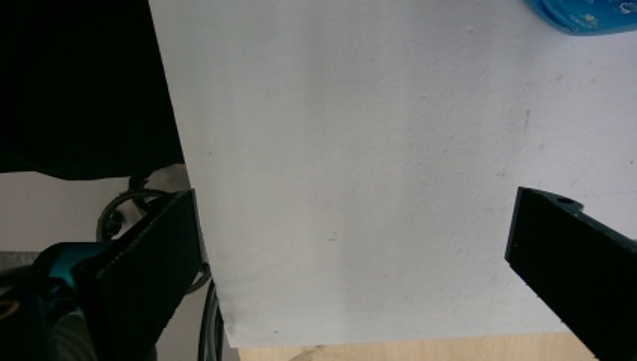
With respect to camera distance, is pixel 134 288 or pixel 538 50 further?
pixel 538 50

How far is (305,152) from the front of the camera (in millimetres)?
230

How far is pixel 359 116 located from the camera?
22.1cm

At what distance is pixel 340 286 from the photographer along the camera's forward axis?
0.867 ft

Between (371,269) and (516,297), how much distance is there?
12.0 cm

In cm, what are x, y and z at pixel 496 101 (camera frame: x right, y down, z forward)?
(11.8, -5.2, 21.5)

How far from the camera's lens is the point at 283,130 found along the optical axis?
22.6 cm

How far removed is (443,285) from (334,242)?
0.313 ft

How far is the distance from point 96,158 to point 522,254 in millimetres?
381

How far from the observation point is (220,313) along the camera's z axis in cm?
28.6

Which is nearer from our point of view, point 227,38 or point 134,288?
point 134,288

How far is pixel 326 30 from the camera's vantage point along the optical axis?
0.673 ft

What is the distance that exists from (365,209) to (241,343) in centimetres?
16.7

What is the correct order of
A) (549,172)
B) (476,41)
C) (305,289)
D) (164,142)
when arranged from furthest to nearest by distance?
(164,142) → (305,289) → (549,172) → (476,41)

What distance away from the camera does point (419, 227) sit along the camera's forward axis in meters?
0.245

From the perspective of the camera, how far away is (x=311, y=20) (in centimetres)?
20.4

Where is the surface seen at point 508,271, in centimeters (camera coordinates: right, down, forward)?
(14.9, 7.2, 25.5)

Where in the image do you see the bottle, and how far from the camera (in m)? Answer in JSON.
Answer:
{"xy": [583, 18], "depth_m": 0.173}
